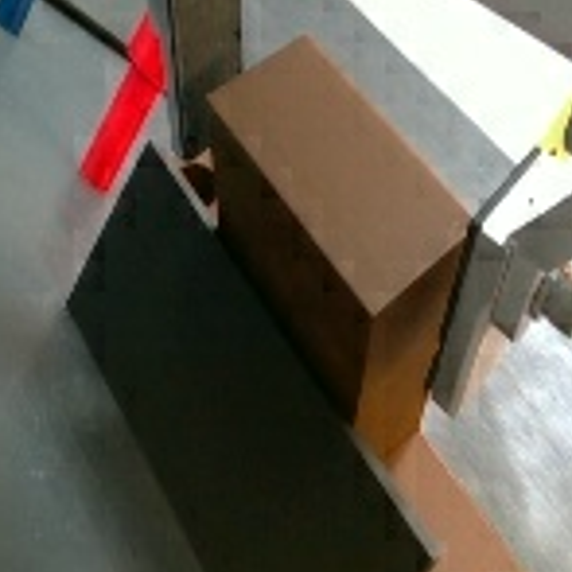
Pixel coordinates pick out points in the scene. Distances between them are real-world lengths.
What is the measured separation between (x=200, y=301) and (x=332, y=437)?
0.048 meters

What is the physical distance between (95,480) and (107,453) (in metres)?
0.011

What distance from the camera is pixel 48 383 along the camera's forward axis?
0.162 m

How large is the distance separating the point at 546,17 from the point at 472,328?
50 millimetres

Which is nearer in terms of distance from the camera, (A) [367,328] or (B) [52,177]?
(A) [367,328]

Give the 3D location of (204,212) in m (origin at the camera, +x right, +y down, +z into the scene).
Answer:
(-0.023, -0.015, 0.173)

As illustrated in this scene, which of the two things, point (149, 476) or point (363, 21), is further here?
point (363, 21)

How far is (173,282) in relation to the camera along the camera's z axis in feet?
0.566

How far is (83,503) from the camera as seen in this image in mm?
141

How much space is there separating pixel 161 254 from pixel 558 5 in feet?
0.425

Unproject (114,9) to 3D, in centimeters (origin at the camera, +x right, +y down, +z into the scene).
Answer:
(-13.2, -15.9, 48.2)

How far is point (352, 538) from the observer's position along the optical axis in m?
0.137

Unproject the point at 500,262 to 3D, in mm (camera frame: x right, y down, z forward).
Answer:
(35, -3, 100)

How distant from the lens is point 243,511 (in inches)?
5.99

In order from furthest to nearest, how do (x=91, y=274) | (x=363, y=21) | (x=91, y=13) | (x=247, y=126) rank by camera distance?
(x=363, y=21) → (x=91, y=13) → (x=91, y=274) → (x=247, y=126)

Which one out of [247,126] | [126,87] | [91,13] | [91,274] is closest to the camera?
[247,126]

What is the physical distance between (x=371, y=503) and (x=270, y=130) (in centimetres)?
6.8

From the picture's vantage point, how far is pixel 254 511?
0.150 m

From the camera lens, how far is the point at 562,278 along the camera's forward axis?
98mm

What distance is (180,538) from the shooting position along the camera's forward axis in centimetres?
15.8

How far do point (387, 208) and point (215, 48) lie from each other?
0.051 meters

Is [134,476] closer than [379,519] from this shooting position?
No

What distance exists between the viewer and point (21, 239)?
7.96 inches
